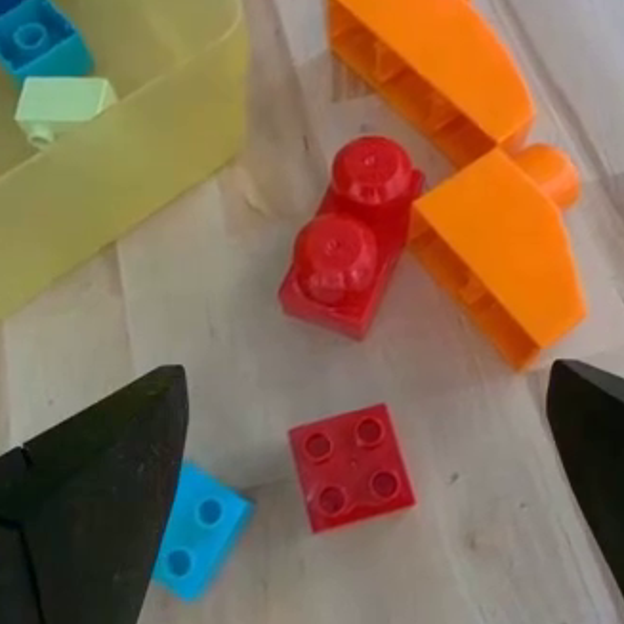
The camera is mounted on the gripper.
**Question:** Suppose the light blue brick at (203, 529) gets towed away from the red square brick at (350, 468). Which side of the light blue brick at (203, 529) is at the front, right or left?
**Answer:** left

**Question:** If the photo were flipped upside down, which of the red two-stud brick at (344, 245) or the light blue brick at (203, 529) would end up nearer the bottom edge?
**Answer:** the red two-stud brick

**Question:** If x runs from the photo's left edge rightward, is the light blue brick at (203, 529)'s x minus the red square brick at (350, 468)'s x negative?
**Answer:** yes

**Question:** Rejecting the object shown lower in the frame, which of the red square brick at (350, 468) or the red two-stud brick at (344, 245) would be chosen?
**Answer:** the red two-stud brick

